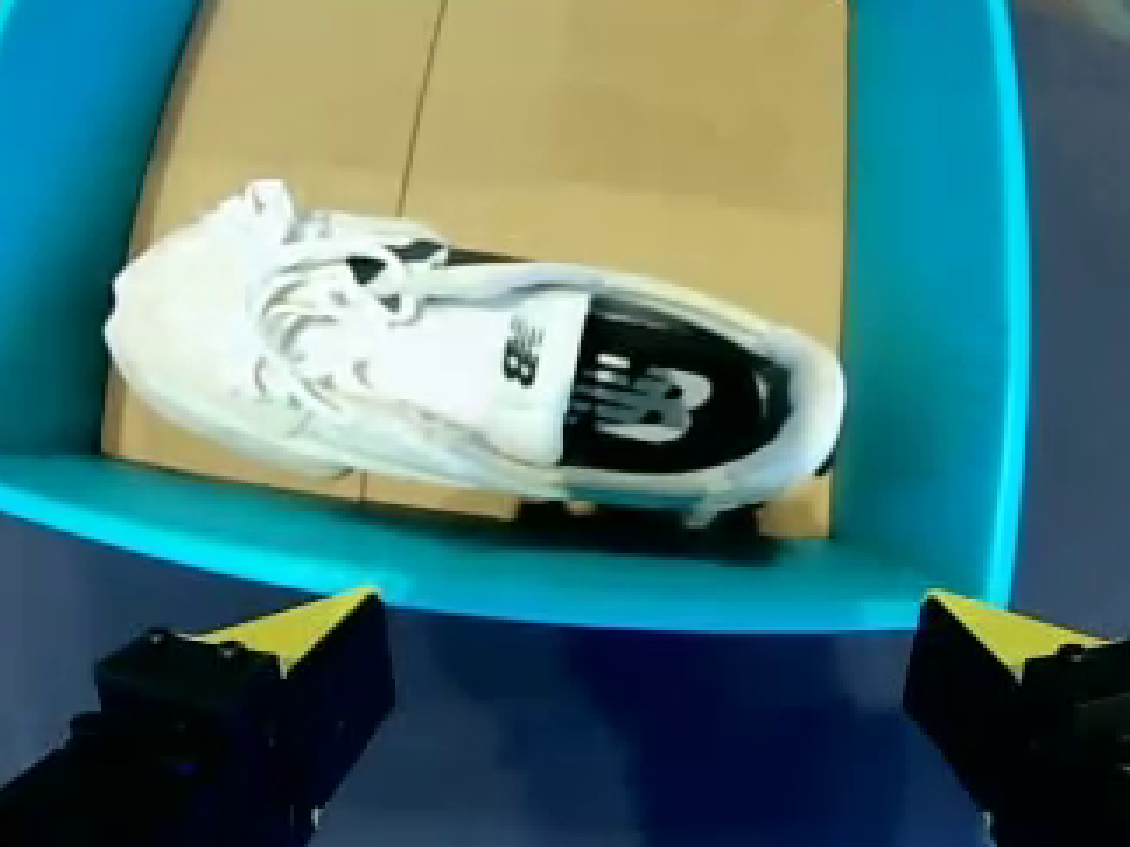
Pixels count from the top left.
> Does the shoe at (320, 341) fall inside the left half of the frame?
Yes
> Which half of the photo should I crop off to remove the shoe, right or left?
Left
